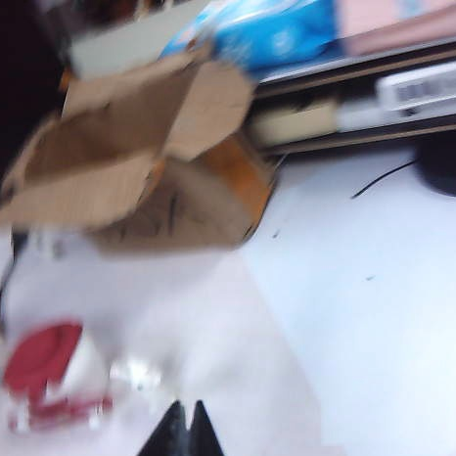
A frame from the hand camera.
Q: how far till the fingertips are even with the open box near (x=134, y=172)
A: 25.5 cm
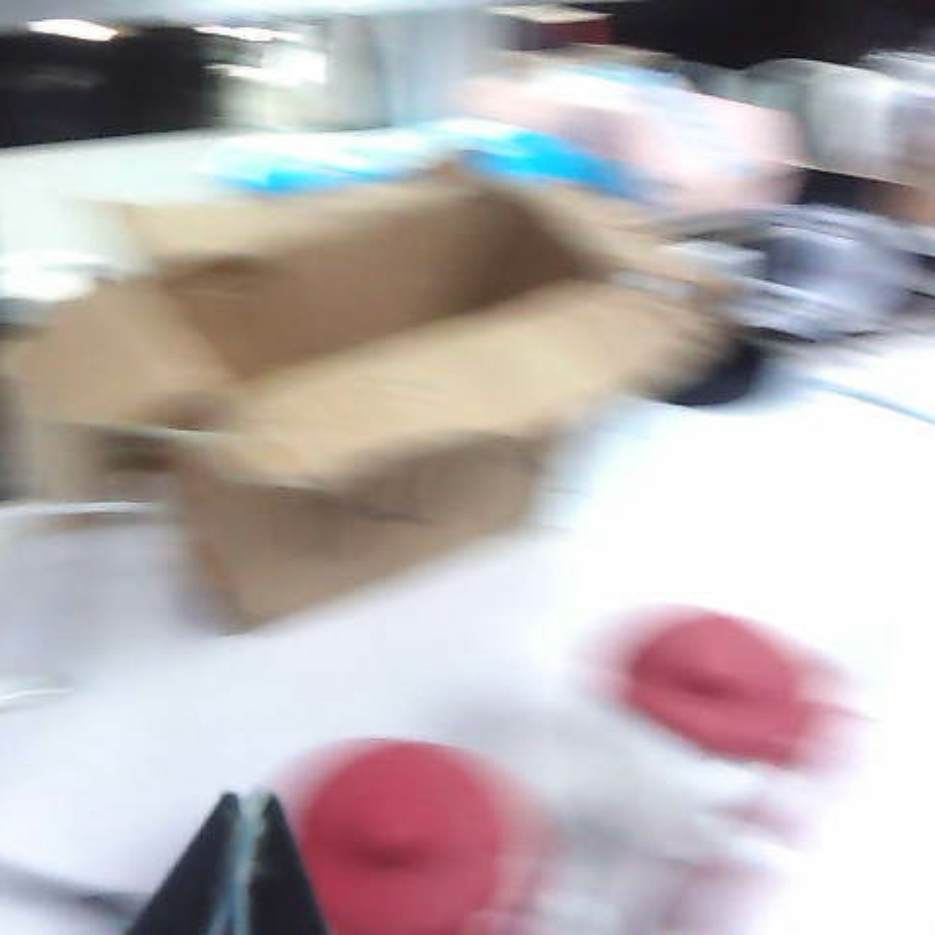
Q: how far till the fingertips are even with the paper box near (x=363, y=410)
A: 20.3 cm
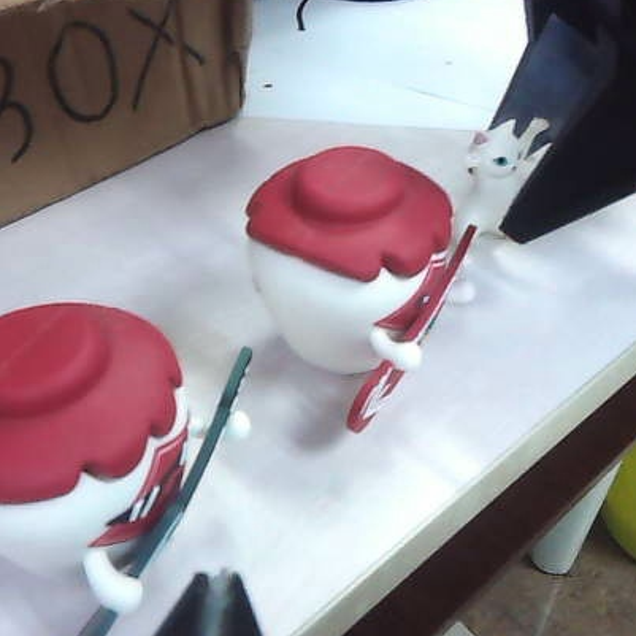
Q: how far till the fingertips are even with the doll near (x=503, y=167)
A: 20.7 cm
